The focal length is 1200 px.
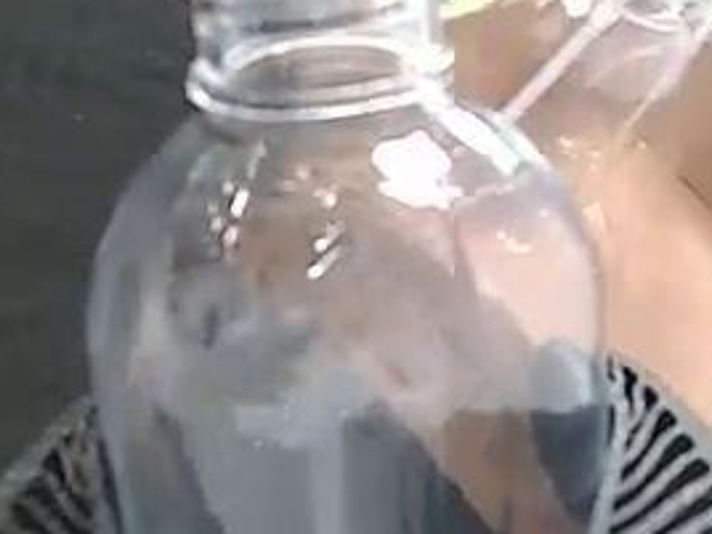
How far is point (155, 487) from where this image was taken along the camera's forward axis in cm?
10.5

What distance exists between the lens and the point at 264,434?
0.10 metres

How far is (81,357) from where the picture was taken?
0.25 m

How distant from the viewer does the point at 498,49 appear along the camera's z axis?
0.833 ft

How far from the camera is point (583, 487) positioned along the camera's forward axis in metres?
0.11

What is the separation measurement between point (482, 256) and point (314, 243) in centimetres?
1.4

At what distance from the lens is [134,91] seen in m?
0.30

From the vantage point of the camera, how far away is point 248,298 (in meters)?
0.10

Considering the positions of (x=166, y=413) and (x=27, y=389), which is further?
(x=27, y=389)

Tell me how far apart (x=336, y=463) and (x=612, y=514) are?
26mm

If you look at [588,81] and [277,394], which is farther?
[588,81]

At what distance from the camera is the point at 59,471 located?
0.365 ft

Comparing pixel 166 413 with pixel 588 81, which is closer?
pixel 166 413

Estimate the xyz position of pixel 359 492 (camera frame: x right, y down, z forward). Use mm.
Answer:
(0, 19, 103)

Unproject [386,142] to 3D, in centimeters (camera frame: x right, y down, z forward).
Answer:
(0.2, -1.0, 9.8)
